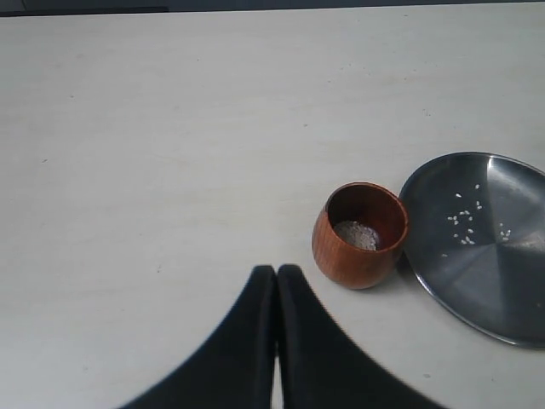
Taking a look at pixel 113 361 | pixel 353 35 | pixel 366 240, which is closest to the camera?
pixel 113 361

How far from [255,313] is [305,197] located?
35.6 centimetres

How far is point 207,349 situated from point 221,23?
594mm

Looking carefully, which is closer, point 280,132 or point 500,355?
point 500,355

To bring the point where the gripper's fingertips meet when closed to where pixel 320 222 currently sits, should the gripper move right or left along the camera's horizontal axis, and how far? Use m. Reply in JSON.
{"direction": "right", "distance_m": 0.040}

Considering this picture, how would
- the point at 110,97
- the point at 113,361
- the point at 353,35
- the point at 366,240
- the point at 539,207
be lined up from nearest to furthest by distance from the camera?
the point at 113,361, the point at 366,240, the point at 539,207, the point at 110,97, the point at 353,35

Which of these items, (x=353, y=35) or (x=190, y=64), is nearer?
(x=190, y=64)

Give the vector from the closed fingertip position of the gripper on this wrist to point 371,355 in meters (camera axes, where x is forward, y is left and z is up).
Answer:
(0.234, -0.083, -0.111)

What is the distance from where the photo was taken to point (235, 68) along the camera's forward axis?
0.55 meters

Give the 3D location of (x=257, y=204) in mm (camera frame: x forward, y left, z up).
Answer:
(433, 14, -19)

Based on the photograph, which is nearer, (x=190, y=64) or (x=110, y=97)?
(x=110, y=97)

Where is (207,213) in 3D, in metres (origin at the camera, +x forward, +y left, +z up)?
(0.423, 0.064, -0.028)

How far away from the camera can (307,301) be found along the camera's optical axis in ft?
0.30

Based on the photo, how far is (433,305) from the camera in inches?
15.05

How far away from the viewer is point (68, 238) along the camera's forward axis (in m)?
0.40

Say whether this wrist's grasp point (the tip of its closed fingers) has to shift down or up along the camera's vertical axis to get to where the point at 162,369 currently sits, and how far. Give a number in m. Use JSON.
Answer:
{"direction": "down", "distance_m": 0.116}

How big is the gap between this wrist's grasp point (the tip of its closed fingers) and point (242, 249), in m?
0.29

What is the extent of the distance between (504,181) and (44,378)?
1.540 ft

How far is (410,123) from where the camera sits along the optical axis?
512mm

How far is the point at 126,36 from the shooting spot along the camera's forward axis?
0.58 m

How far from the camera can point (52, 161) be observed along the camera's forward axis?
44.9 centimetres

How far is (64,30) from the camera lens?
57.4 cm

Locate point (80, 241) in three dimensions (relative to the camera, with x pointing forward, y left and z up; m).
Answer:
(0.398, 0.180, -0.053)

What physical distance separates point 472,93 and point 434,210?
0.21 m

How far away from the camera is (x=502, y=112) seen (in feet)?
1.75

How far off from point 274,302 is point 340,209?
293 mm

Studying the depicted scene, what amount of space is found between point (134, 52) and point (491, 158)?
1.494 feet
